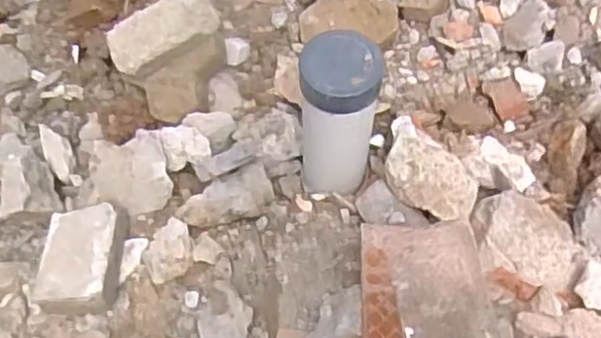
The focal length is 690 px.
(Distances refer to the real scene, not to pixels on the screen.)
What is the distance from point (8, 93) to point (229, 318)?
2.275 feet

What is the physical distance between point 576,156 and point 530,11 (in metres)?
0.383

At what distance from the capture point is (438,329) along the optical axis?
0.772m

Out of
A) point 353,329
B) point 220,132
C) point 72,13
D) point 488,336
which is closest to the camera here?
point 488,336

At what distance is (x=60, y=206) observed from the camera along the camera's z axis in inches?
47.63

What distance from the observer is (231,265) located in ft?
3.730

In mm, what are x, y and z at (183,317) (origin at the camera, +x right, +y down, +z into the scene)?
(-183, 234, 1099)

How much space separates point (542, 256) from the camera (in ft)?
3.365

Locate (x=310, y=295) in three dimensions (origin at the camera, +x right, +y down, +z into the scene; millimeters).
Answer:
(17, 204, 1106)

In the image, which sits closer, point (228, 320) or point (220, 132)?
point (228, 320)

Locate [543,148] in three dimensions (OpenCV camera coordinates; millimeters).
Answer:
(419, -35, 1157)

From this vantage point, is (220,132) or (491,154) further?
(220,132)

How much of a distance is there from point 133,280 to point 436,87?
660 mm

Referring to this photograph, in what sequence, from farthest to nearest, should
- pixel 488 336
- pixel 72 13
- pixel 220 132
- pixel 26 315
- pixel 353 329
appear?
pixel 72 13
pixel 220 132
pixel 26 315
pixel 353 329
pixel 488 336

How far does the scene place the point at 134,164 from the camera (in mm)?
1216

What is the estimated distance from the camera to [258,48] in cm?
137.8

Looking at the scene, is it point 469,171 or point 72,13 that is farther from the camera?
point 72,13

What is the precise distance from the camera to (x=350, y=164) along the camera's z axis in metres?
1.163

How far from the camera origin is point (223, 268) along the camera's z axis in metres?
1.135

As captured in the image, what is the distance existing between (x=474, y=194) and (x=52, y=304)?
0.698 metres

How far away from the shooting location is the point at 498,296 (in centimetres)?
106.8

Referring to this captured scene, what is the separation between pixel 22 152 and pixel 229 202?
42.2 cm

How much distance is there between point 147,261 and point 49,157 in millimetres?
307
